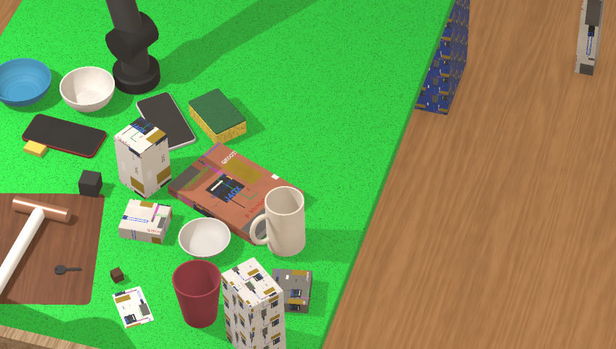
> From where this photo was taken, how far away is the key at pixel [63, 269], in m? Format: JSON
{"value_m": 3.52}
> From where this photo was taken, how far away is the card at pixel [132, 307], in m? Format: JSON
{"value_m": 3.45}
> From where this photo was taken, how far away is the box at pixel [253, 307], in m? Format: JSON
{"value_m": 3.22}
> From where this photo was taken, how far away is the cup at pixel [197, 291], in m? Format: JSON
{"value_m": 3.44}
> From where this photo was taken, how far away is the spot at [157, 83], in m? Format: JSON
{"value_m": 3.84}
> From where this photo was taken, how far away is the spot at [22, 86], in m? Format: JSON
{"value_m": 3.85}
> Along the viewing direction, how far away is the spot at [191, 230], in m? Format: JSON
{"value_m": 3.56}
